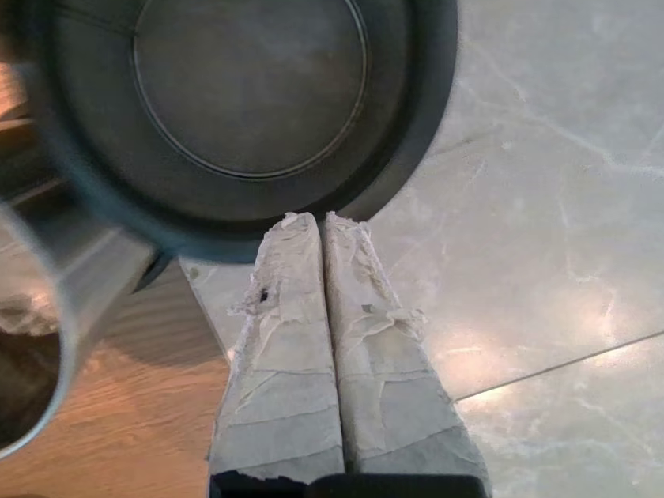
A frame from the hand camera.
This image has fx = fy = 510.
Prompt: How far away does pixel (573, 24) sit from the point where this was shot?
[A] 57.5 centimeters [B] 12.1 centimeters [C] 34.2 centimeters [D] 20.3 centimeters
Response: A

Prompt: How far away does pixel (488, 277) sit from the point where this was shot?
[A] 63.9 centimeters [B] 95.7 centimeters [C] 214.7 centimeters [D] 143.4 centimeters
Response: A

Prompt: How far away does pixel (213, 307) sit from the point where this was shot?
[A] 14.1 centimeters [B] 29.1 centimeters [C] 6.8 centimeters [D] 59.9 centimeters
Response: D

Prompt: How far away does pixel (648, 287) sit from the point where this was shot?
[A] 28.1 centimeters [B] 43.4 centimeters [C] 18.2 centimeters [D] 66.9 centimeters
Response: D

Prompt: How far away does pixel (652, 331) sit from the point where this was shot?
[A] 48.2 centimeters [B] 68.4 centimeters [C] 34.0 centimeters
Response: B

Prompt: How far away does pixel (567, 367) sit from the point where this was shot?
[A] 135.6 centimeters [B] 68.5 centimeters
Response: B

